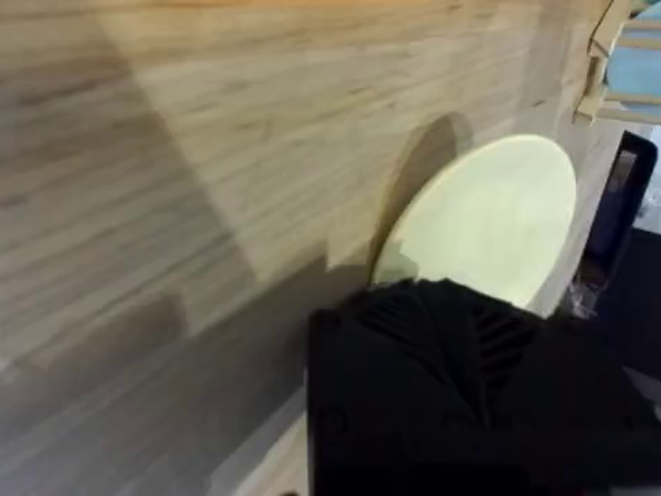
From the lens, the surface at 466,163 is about 0.19m away.
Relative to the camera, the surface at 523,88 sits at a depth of 0.30m.
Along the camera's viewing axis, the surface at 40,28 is 0.07m out.
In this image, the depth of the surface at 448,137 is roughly 0.22m.
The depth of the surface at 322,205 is 0.15m.
